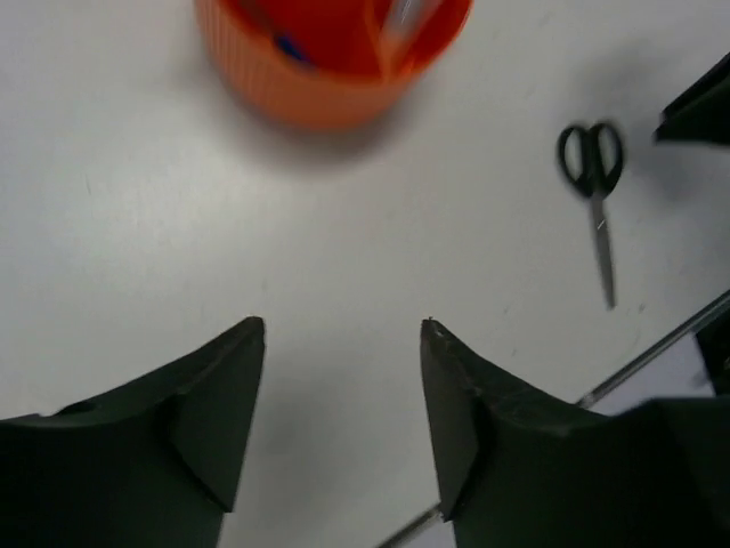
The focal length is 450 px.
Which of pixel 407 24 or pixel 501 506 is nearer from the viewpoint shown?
pixel 501 506

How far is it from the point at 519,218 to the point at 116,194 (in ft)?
0.94

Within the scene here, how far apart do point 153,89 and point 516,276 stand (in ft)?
0.94

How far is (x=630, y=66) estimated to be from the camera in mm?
384

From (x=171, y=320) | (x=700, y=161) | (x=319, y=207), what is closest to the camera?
(x=171, y=320)

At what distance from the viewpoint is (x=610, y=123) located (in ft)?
1.24

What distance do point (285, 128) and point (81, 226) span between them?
138 millimetres

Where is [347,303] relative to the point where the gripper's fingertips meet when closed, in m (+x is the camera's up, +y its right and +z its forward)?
(0.000, -0.001, 0.161)

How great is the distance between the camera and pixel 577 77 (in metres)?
0.37

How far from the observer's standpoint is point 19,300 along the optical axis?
0.829ft

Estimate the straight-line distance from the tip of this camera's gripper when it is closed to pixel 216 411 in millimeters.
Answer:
57

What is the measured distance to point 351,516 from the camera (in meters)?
0.31

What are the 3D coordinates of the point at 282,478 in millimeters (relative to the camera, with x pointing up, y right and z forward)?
(-134, -49, 297)

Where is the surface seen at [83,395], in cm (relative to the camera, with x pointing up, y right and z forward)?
(-6.9, -16.1, 26.2)

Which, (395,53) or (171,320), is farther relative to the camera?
(171,320)

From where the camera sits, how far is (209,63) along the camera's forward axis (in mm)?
282

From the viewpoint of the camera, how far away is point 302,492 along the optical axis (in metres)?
0.30

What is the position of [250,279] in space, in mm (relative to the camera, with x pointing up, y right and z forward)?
(0, -69, 290)

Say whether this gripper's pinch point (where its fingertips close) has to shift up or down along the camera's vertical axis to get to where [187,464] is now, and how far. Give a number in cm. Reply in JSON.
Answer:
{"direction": "down", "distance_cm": 1.9}

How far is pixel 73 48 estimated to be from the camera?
0.853 feet

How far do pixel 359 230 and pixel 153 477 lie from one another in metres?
0.25

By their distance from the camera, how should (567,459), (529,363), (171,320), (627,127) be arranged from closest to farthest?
(567,459)
(171,320)
(529,363)
(627,127)

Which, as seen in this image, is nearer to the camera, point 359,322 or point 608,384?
point 359,322

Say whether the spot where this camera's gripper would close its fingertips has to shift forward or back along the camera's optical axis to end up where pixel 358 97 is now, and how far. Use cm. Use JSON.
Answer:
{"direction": "forward", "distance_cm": 9.9}

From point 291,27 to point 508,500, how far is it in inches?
10.58

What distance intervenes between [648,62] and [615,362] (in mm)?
265

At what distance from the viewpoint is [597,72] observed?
14.72 inches
